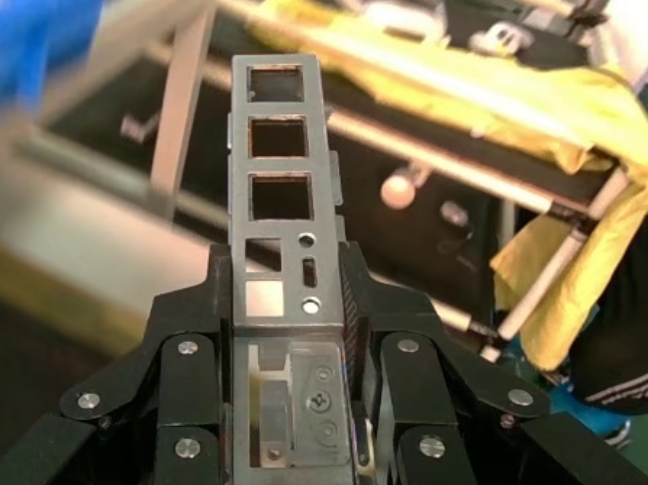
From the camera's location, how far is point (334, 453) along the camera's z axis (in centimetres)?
13.7

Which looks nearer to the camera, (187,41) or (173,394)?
(173,394)

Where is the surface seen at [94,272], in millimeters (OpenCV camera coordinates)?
(-200, 27, 530)

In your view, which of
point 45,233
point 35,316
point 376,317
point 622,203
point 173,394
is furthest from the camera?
point 622,203

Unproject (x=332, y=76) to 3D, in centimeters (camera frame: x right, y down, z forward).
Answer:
(1.0, -25.4, 98.3)

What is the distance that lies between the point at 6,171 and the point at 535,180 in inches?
28.75

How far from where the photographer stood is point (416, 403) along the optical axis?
10.8 centimetres

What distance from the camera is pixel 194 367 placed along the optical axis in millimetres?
114

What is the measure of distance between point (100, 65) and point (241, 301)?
325mm

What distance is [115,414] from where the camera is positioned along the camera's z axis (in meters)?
0.103

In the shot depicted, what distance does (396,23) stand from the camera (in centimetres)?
110.6

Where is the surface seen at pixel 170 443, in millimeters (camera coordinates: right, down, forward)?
(-24, 31, 95)

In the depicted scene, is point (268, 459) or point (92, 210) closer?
point (268, 459)

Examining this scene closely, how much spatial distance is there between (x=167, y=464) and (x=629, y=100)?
109.0 cm

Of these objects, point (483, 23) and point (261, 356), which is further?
point (483, 23)

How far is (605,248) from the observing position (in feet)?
3.154

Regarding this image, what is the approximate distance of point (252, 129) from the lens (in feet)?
0.633

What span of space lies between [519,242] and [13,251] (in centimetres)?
87.6

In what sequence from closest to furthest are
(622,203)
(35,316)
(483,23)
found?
1. (35,316)
2. (622,203)
3. (483,23)

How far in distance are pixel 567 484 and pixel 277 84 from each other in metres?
0.149

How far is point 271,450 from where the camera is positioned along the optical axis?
13.8 cm

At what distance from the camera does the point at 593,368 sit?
1.284m
